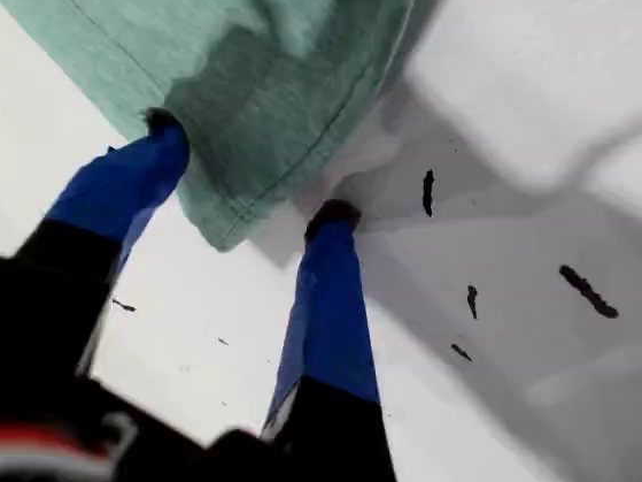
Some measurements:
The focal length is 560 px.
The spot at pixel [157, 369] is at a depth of 247 mm.
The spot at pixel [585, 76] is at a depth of 115 mm.
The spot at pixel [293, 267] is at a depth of 176 mm.
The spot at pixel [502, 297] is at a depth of 149 mm.
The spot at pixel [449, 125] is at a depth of 131 mm.
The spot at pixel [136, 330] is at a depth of 239 mm.
